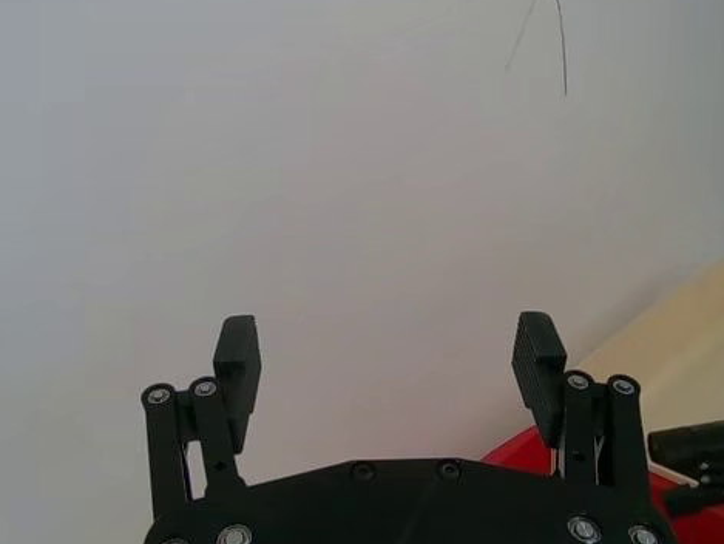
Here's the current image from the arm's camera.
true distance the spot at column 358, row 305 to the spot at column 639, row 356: 31.3 centimetres.
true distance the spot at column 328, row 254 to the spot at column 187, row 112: 13.9 centimetres.
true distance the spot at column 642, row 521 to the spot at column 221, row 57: 34.7 centimetres.
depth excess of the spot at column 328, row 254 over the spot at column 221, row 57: 7.3 centimetres.
